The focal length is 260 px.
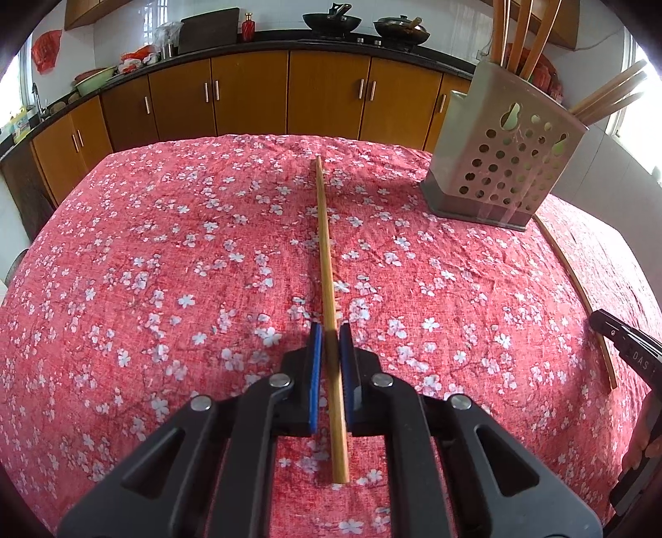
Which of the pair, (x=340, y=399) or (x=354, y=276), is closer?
(x=340, y=399)

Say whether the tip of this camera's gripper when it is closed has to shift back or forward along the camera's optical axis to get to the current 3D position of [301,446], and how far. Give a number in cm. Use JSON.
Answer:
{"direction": "back", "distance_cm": 3.6}

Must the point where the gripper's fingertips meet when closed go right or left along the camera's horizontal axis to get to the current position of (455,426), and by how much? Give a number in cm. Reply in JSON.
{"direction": "right", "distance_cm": 3.6}

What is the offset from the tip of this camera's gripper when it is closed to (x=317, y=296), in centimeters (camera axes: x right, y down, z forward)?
(-0.7, -1.9, 1.7)

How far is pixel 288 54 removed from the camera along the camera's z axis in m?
0.844

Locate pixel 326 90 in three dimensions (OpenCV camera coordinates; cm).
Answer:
(-1.7, -86.9, 100.9)

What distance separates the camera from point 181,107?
96.2cm

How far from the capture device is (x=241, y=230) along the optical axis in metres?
0.176

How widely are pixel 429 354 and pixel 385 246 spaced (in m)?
0.083

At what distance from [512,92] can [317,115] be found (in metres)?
1.219

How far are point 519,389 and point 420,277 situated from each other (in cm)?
10.5

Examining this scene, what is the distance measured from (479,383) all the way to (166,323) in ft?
0.607

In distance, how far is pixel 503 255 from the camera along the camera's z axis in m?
0.192

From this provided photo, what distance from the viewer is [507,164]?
0.535 ft

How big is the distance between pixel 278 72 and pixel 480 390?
1319mm

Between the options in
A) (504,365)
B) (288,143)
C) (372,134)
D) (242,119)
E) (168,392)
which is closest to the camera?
(168,392)

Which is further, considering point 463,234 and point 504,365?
point 463,234

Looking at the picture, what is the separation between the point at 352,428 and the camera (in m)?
0.066

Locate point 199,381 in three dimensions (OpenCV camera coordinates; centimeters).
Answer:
(-6.6, 5.6, 10.7)

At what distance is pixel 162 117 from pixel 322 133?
0.911 metres

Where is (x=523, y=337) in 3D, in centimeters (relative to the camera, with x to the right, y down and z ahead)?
(13.8, 4.8, 13.8)

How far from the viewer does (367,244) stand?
0.178 meters

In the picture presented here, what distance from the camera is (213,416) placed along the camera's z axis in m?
0.061

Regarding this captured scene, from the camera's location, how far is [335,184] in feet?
0.736

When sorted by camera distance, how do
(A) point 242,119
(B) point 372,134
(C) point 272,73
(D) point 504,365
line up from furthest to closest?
(B) point 372,134
(A) point 242,119
(C) point 272,73
(D) point 504,365

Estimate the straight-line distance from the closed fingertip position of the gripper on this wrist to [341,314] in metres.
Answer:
0.016

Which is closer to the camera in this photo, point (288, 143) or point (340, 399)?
point (340, 399)
